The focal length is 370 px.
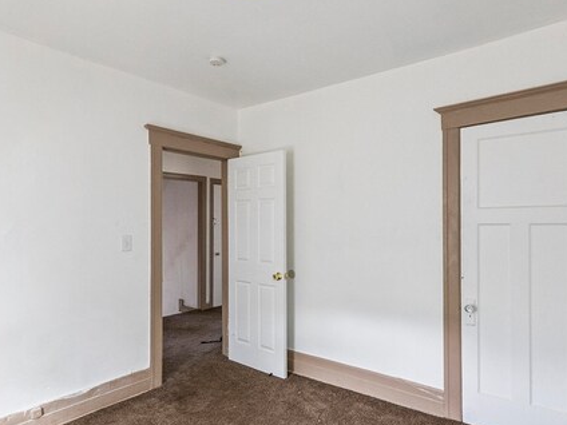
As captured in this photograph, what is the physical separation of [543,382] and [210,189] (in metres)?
4.81

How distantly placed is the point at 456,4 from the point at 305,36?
0.88 meters

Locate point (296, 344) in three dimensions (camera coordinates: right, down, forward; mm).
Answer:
(125, 1203, 3298)

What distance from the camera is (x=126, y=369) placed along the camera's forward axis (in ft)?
9.45

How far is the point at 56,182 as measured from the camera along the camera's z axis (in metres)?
2.60

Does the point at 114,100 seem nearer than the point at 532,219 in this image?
No

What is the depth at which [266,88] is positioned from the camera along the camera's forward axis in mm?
3241

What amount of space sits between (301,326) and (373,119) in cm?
189

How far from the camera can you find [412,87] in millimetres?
2675

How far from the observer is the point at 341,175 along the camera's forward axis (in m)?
3.04

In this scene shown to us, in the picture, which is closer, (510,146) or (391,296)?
(510,146)

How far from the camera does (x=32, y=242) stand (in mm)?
2476

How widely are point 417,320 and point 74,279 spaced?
2.46 m

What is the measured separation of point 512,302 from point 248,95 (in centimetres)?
269

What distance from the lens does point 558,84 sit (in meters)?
2.05

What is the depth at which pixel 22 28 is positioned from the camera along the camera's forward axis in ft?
7.73

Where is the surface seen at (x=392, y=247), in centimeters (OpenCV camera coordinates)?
(84, 27, 273)

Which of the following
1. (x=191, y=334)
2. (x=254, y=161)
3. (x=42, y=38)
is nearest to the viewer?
(x=42, y=38)

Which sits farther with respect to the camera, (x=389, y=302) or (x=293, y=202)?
(x=293, y=202)

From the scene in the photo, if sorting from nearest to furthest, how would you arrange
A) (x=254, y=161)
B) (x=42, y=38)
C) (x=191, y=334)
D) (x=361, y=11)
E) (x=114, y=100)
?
(x=361, y=11) < (x=42, y=38) < (x=114, y=100) < (x=254, y=161) < (x=191, y=334)

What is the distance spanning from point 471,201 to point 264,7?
5.68 feet

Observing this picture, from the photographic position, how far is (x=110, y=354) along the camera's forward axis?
2.80 m

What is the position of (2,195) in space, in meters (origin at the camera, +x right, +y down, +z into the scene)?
(-1.71, -0.10, 2.37)
